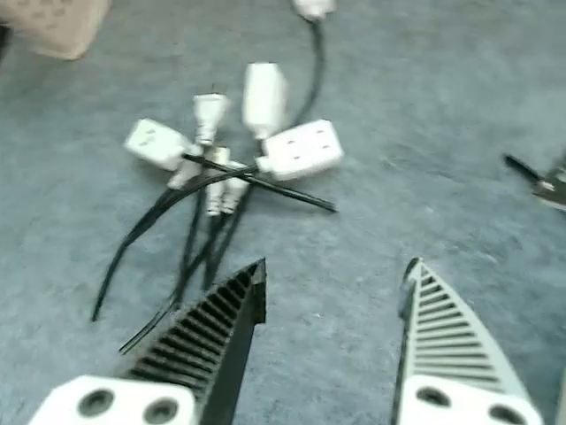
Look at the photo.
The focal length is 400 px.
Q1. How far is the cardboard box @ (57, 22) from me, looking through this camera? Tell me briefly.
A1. 36.7 cm from the camera.

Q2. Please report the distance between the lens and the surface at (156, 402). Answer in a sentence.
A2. The surface at (156, 402) sits about 7.4 cm away.

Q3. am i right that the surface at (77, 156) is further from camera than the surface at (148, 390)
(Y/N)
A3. Y

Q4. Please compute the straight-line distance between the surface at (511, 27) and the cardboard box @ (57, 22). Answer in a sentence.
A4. The distance is about 38.0 cm.

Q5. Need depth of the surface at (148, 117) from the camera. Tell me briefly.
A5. 35.0 cm or so.

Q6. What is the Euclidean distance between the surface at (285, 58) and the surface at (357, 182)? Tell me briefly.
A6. About 12.4 cm apart.

